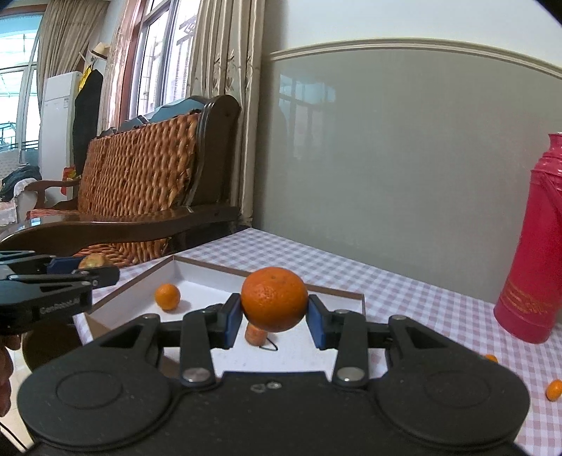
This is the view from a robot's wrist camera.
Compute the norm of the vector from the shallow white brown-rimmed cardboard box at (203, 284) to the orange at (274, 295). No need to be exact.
33 centimetres
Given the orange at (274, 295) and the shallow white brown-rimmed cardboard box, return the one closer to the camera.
The orange
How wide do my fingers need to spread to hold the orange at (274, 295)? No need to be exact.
3 centimetres
